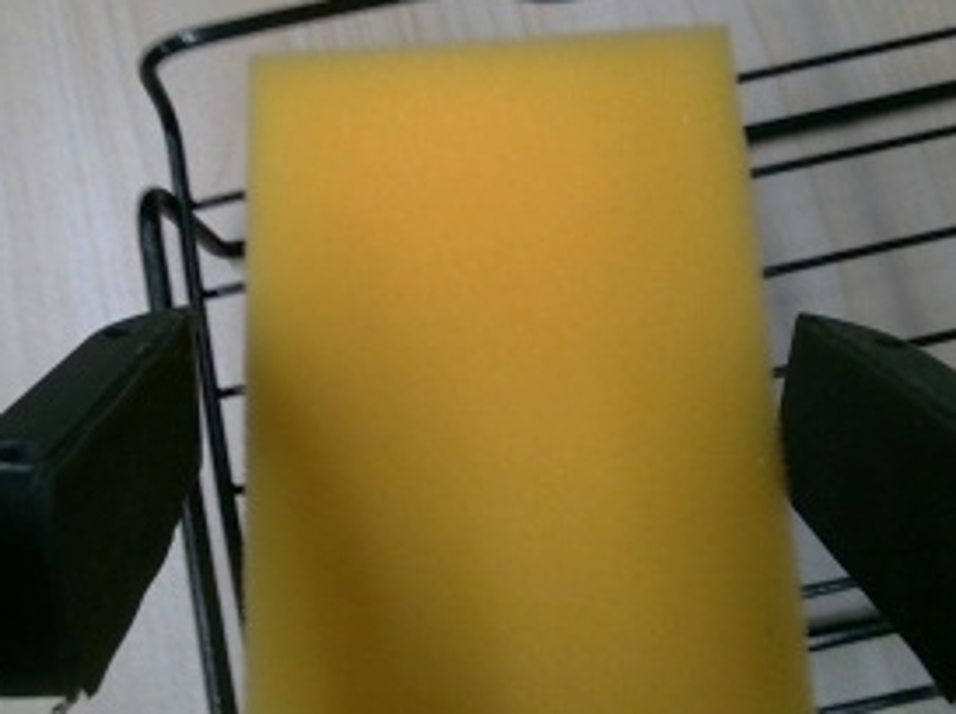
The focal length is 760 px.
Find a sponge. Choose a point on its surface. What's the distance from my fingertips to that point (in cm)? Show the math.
Where the fingertips would meet: pixel (472, 337), depth ~ 11.2 cm
Sponge: pixel (513, 383), depth ~ 10.1 cm
Ahead = object depth - fingertip depth = 10.1 - 11.2 = -1.1 cm
Right of the fingertips ~ 0.5 cm
Down from the fingertips ~ 0.5 cm
Distance = sqrt(ahead**2 + right**2 + down**2) = sqrt((-1.1)**2 + 0.5**2 + 0.5**2) = 1.3 cm
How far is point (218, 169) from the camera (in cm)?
18.1
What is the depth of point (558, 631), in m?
0.097
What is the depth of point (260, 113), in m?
0.107
